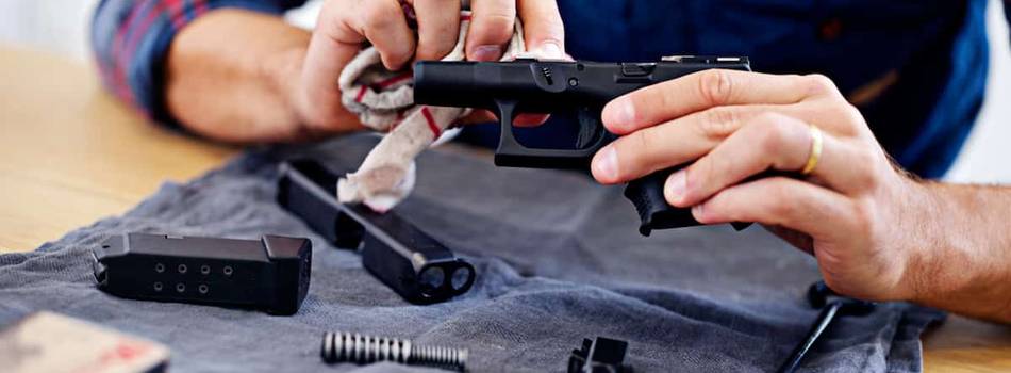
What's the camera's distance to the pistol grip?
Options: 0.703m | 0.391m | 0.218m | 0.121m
0.703m
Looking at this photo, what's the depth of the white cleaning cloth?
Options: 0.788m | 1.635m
0.788m
